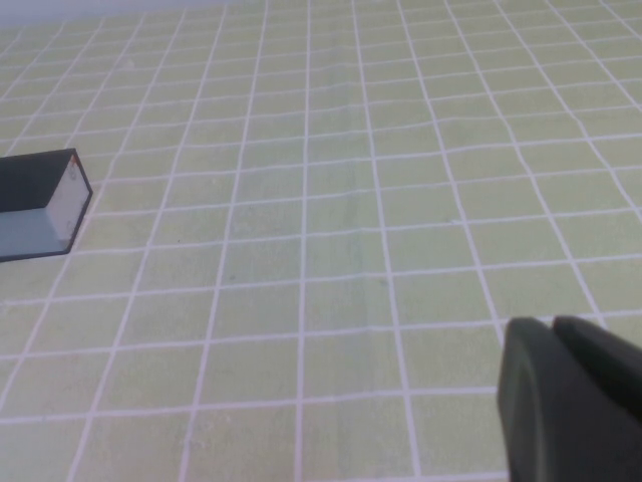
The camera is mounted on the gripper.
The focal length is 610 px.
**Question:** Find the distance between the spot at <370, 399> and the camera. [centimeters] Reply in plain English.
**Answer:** Looking through the camera, the spot at <370, 399> is about 28.7 cm away.

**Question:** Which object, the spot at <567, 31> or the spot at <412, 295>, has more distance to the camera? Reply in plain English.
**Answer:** Between the spot at <567, 31> and the spot at <412, 295>, the greater distance from the camera belongs to the spot at <567, 31>.

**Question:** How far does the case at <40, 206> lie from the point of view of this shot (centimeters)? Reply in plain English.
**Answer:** The camera depth at the case at <40, 206> is 37.3 cm.

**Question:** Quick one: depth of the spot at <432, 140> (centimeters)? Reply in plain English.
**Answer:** The camera is separated from the spot at <432, 140> by 45.7 cm.

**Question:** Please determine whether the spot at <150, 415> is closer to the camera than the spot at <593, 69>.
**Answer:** yes

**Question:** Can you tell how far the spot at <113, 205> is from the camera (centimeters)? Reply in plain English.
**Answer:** From the lens, the spot at <113, 205> is about 43.8 cm away.

